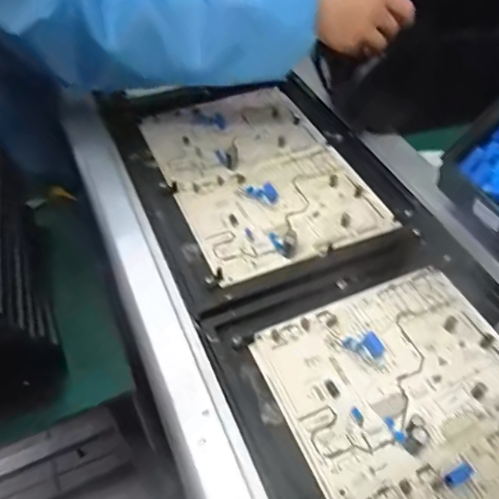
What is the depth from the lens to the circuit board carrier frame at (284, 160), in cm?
56.9
